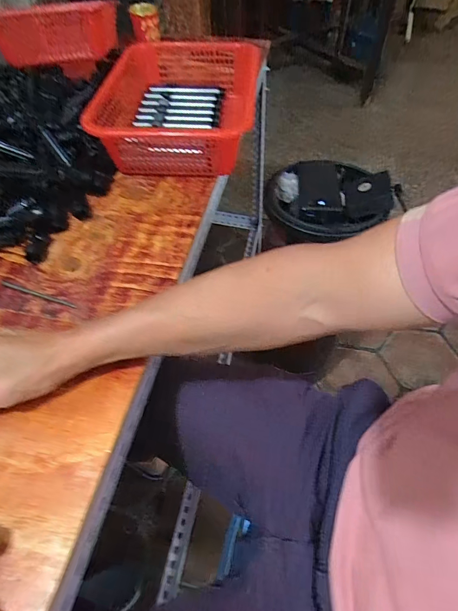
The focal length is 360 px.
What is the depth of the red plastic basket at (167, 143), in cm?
63.8
